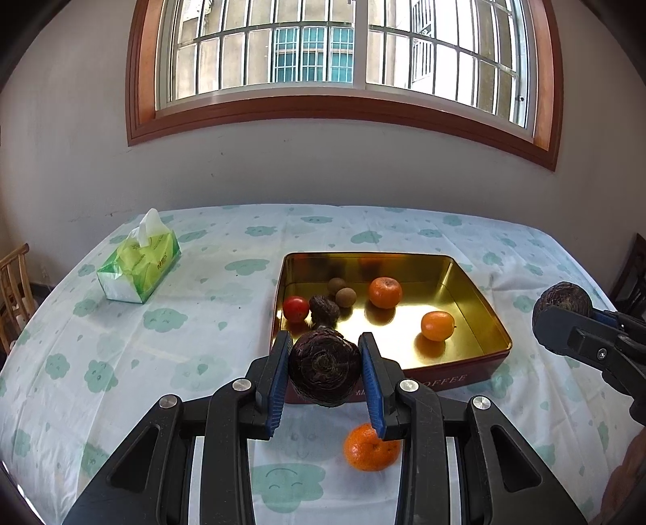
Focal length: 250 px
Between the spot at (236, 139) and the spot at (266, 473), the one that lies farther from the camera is the spot at (236, 139).
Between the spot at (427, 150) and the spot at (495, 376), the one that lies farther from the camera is the spot at (427, 150).
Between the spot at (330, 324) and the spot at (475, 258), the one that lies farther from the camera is the spot at (475, 258).
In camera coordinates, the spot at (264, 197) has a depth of 27.6 inches.
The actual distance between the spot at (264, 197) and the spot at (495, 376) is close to 27.6 inches.
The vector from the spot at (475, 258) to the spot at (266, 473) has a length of 18.7 inches.
